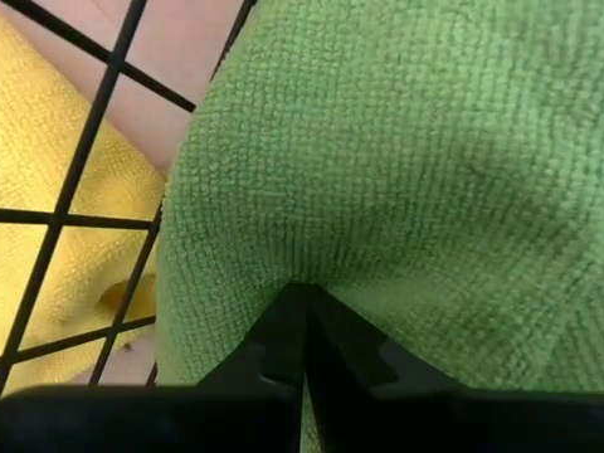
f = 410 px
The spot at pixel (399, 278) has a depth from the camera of 0.100 metres.
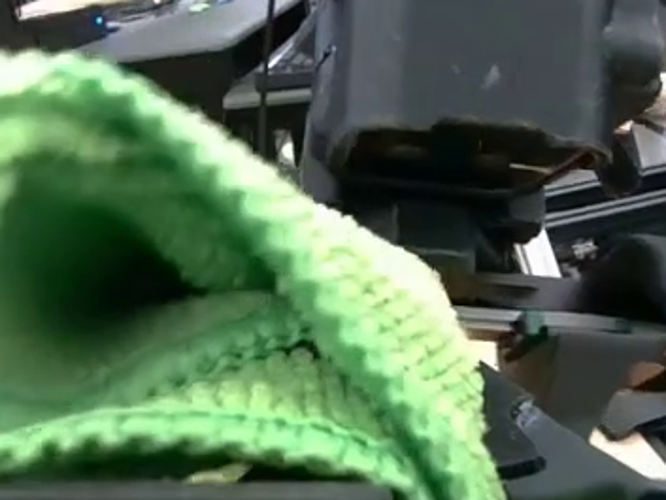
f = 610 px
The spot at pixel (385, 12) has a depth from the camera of 0.111 metres.
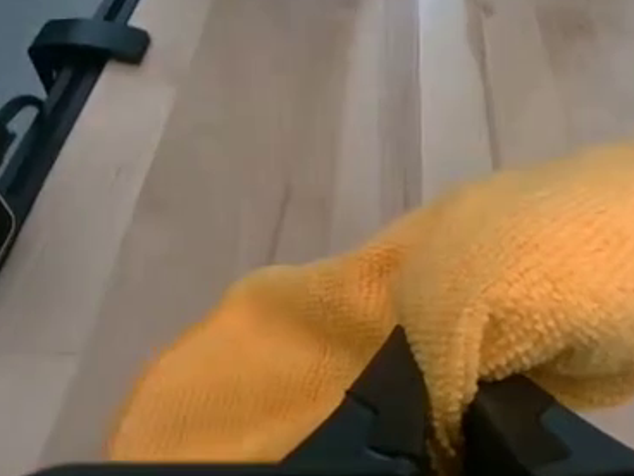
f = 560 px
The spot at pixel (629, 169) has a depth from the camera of 0.092 metres.
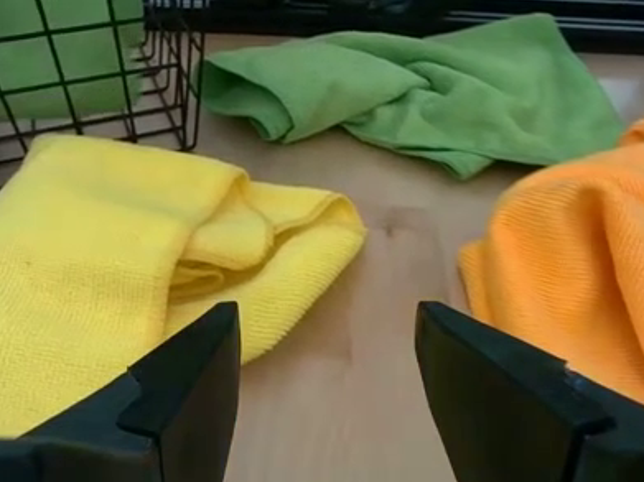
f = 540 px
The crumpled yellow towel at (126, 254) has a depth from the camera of 0.205 metres.
